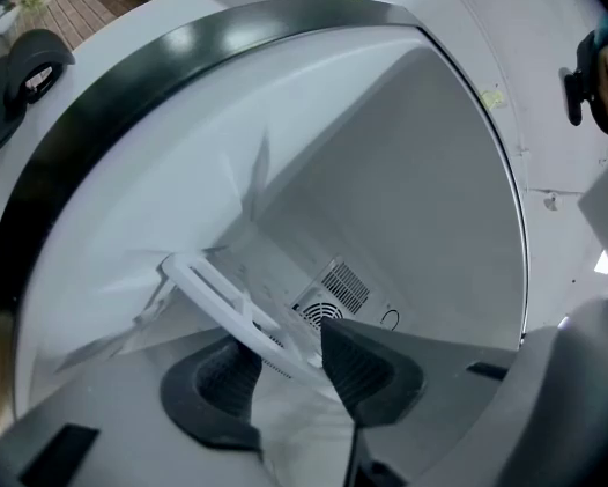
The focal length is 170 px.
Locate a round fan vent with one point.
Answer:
[320, 312]

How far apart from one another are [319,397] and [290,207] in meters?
0.326

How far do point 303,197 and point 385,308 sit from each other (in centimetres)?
23.4

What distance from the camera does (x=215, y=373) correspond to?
0.183ft

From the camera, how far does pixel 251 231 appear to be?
21.4 centimetres

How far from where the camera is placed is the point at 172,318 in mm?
183

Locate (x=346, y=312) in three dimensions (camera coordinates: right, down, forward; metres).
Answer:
(0.066, 0.108, 0.260)

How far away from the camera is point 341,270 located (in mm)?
256

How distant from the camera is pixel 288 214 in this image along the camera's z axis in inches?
8.93

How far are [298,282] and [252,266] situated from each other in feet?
0.217

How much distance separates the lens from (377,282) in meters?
0.275

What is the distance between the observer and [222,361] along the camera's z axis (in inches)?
2.36

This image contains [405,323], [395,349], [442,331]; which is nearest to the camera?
[395,349]

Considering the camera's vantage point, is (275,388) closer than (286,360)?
No

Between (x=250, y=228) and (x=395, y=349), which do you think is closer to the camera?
(x=395, y=349)

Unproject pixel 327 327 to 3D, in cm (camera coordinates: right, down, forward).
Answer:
(1.4, 4.7, 9.2)

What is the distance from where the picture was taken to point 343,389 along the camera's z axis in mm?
77

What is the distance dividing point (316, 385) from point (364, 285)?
21.2 cm

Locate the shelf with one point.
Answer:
[225,301]
